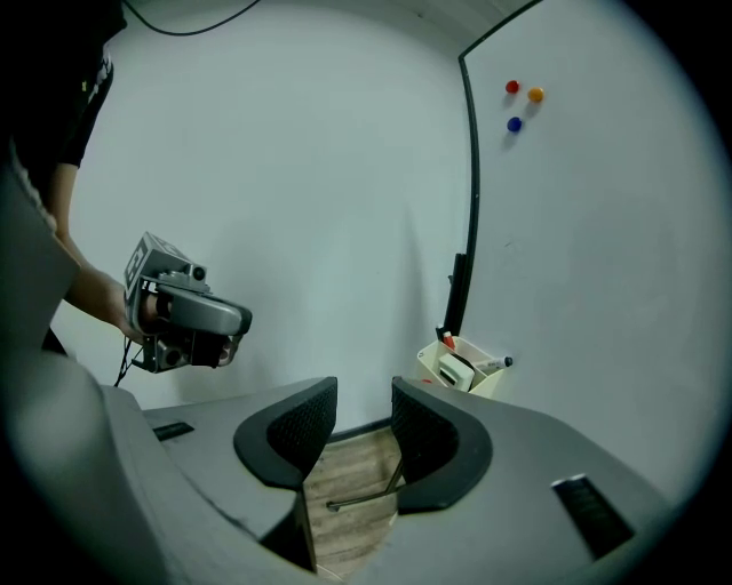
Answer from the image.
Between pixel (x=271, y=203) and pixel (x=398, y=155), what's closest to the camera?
pixel (x=271, y=203)
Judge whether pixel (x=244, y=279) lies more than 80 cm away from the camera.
nope
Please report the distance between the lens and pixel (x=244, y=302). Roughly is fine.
about 58 cm
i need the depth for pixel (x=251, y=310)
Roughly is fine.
about 59 cm
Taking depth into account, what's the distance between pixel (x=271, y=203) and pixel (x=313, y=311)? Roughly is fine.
about 44 cm
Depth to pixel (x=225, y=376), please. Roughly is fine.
about 60 cm
